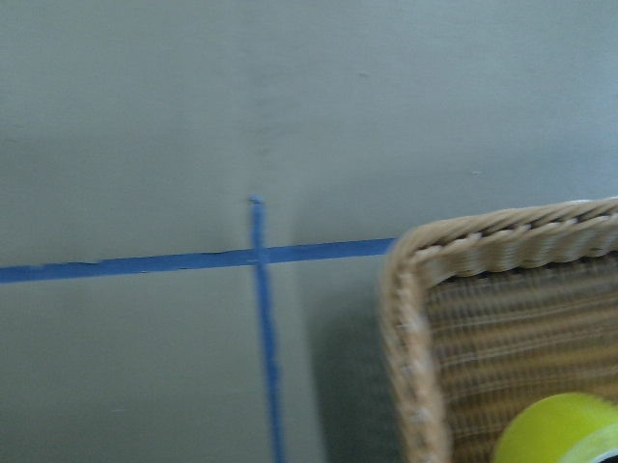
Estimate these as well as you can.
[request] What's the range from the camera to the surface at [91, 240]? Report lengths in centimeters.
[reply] The surface at [91, 240] sits about 28 cm away.
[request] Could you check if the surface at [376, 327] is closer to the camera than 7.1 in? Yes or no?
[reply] no
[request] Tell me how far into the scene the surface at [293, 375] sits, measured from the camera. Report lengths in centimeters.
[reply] Depth: 27 cm.
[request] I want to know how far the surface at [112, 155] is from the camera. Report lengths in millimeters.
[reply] Roughly 278 mm.
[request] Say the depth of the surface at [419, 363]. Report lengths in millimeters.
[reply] It's about 222 mm away.
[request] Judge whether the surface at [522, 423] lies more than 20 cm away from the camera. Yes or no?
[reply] yes
